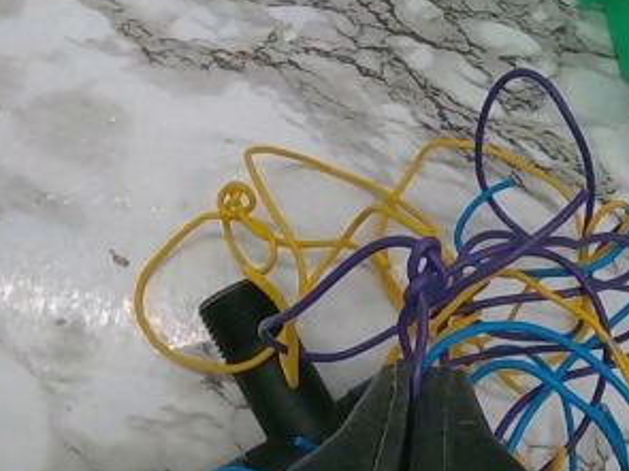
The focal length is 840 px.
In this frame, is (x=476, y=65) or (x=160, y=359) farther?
(x=476, y=65)

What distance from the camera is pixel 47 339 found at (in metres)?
0.23

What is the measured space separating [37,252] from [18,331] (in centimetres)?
2.1

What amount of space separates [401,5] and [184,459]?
149mm

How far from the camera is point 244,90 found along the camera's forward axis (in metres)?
0.25

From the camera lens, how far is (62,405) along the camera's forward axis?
22.9 centimetres

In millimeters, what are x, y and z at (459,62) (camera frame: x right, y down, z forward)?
(46, -54, 262)

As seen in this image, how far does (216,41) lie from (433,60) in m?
0.07

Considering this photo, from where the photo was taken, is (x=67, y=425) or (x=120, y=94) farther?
(x=120, y=94)

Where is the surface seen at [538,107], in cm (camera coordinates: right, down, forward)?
(7.1, -4.1, 26.1)

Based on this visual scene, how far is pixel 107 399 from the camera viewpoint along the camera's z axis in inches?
9.07

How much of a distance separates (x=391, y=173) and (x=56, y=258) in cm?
9.5

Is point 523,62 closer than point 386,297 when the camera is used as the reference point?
No

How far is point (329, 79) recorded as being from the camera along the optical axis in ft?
0.84

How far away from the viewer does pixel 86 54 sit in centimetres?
25.0

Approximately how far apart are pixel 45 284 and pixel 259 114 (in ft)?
0.24

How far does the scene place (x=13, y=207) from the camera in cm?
23.9

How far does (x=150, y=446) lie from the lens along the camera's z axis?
9.00 inches

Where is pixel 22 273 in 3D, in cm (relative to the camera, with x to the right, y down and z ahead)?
(-7.6, 1.1, 23.6)

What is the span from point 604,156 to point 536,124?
2.5cm

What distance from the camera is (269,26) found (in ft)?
0.85
